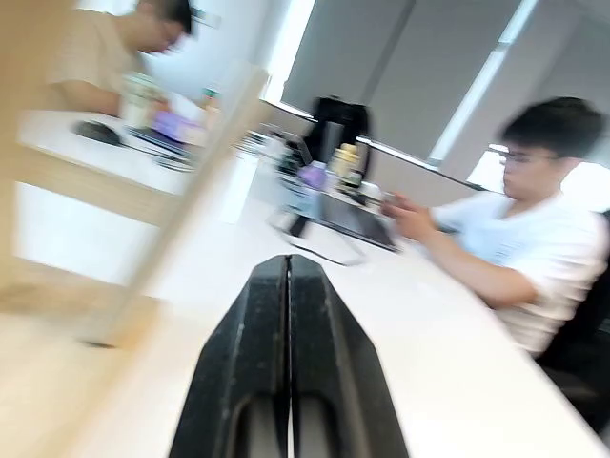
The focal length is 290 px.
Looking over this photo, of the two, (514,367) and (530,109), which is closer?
(514,367)

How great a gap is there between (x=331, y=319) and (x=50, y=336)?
0.24 m

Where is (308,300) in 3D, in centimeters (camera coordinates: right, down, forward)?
(0.2, 1.3, 6.8)

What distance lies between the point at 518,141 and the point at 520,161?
5.2cm

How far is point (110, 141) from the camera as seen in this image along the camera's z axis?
651mm

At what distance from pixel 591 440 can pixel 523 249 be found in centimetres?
47.1

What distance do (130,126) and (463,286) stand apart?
983 mm

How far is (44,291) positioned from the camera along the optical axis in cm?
24.2

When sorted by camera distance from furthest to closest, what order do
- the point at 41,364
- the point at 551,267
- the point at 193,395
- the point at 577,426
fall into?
the point at 551,267, the point at 577,426, the point at 41,364, the point at 193,395

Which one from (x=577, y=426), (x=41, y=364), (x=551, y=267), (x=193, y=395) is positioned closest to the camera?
(x=193, y=395)

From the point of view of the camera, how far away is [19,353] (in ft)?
0.62

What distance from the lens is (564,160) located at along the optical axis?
0.71 metres

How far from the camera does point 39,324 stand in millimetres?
215

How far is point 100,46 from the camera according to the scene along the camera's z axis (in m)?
0.92

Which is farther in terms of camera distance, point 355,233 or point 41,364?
point 355,233

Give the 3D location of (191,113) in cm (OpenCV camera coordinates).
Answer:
(-31.5, -39.0, 85.4)

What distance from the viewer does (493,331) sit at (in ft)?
1.81

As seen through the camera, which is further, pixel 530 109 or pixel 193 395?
pixel 530 109

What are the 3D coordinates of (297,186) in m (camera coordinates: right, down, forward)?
(-0.003, -0.198, 0.970)

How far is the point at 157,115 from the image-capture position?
81.3cm

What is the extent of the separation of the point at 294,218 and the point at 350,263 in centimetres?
18.9

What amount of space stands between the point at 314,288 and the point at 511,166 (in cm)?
93.2

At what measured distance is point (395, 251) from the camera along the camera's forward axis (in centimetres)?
76.1
